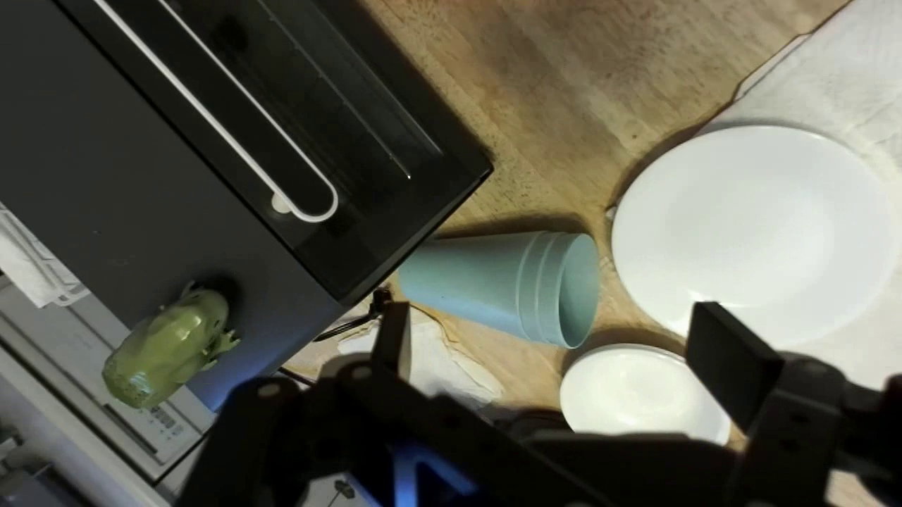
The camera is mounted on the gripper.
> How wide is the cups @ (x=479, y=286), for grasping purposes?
about 7.6 cm
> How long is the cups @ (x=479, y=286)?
about 17.3 cm
